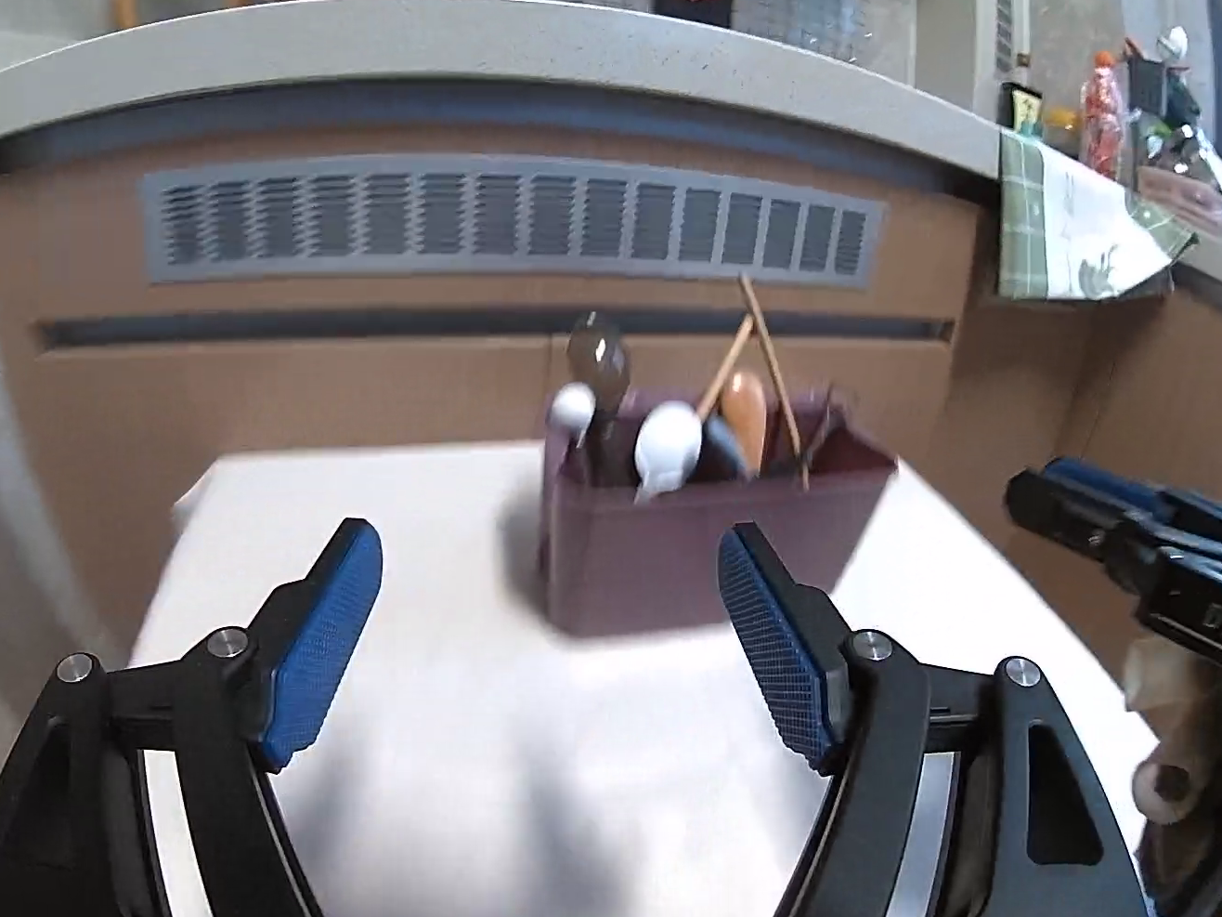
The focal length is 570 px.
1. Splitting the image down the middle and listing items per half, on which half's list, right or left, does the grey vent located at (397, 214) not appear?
right
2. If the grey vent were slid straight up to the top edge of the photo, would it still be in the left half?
yes
